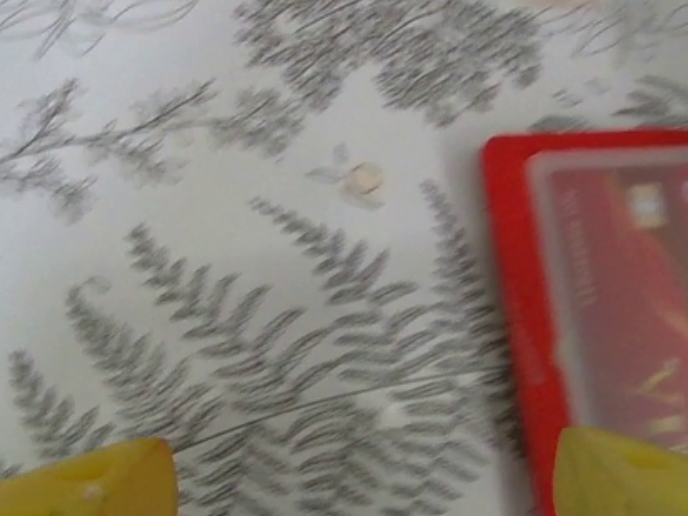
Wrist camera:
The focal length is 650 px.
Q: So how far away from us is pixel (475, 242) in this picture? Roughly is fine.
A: Close to 16 cm.
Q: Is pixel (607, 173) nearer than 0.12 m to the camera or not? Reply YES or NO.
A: NO
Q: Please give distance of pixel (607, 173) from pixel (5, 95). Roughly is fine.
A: Straight line: 15 cm.
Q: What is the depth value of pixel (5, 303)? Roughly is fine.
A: 15 cm or so.
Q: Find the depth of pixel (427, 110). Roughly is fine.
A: Estimated at 17 cm.
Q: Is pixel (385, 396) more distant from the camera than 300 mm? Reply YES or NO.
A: NO
